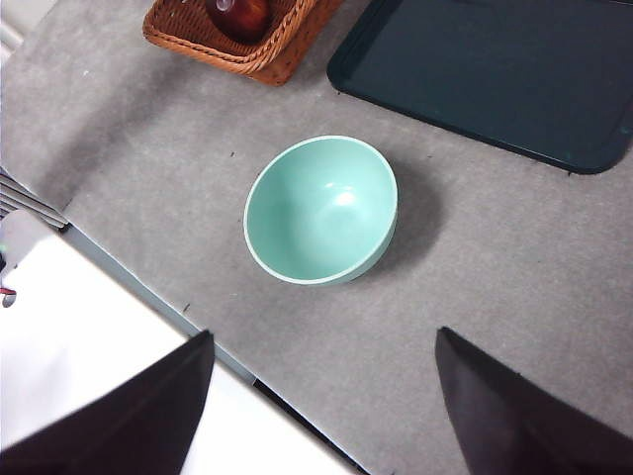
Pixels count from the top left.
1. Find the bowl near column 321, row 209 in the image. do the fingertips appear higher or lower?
The fingertips are lower in the image.
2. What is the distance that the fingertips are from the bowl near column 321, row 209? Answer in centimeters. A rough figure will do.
Estimated at 27 cm.
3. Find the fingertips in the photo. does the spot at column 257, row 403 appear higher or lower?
In the photo, the spot at column 257, row 403 appears lower than the fingertips.
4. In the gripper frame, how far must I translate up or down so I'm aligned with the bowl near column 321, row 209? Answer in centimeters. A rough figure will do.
Move 5 cm down.
